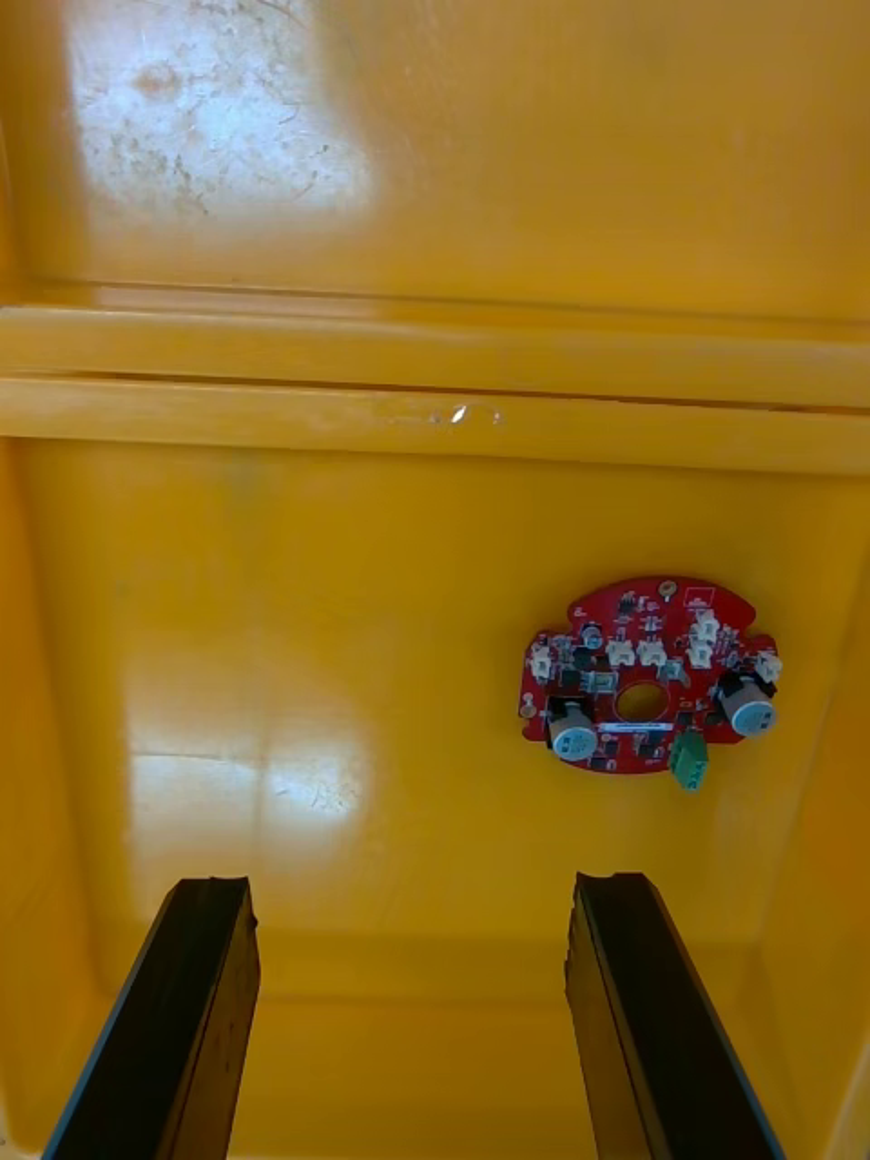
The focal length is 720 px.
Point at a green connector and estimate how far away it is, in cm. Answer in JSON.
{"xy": [689, 754], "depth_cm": 26.7}
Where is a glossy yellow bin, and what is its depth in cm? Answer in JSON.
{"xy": [299, 401], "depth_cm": 17.3}
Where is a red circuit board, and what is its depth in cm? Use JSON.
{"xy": [580, 662], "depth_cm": 25.6}
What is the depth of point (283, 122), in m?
0.207
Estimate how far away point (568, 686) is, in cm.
26.1
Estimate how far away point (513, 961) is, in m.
0.324
